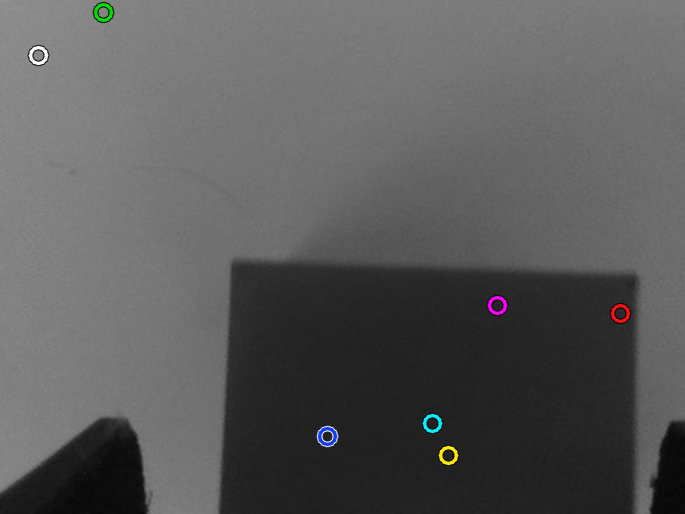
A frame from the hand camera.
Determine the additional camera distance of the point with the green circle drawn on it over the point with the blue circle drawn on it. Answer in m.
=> by 0.053 meters
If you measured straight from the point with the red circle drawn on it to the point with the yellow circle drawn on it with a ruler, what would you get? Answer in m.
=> Looks like 0.029 meters.
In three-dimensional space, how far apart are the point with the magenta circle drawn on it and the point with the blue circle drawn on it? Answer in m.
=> I get 0.027 meters.
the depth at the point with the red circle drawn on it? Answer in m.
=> That's 0.110 meters.
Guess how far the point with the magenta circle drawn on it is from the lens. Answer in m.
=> Approximately 0.108 meters.
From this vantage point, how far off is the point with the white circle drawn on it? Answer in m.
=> 0.159 meters or so.
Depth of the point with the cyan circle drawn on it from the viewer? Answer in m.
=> Roughly 0.107 meters from the viewpoint.
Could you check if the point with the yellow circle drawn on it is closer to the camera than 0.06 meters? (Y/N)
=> N.
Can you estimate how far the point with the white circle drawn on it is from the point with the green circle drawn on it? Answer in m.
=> 0.015 meters
